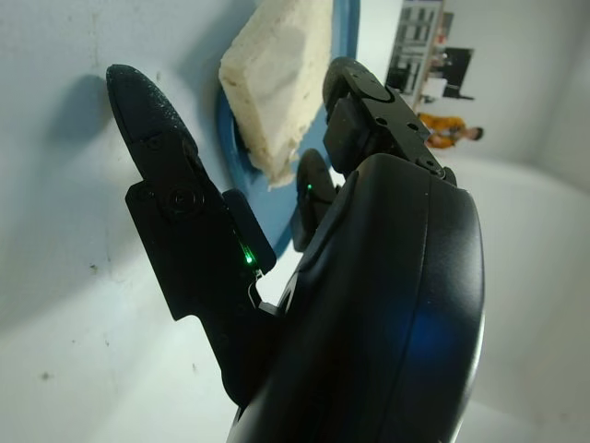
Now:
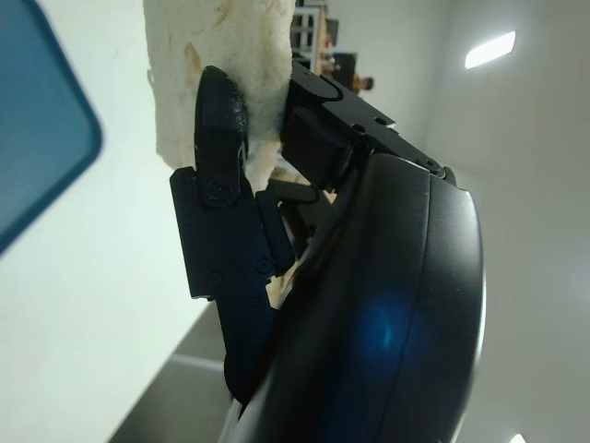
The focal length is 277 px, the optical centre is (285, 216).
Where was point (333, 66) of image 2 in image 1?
[443, 62]
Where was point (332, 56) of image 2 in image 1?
[444, 51]
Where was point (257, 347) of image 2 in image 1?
on the gripper
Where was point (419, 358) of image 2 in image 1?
on the gripper
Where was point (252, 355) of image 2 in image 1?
on the gripper
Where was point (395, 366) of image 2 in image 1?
on the gripper
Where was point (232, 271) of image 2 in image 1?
on the gripper
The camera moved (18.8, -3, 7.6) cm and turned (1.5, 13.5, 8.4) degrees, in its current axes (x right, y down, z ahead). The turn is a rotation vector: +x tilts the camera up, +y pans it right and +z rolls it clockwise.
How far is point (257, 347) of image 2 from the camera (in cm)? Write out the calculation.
Same point in image 1: it moves with the camera, so can't triangulate
Depth: about 7.1 cm
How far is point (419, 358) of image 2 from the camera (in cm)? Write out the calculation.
Same point in image 1: it moves with the camera, so can't triangulate
Depth: about 5.3 cm
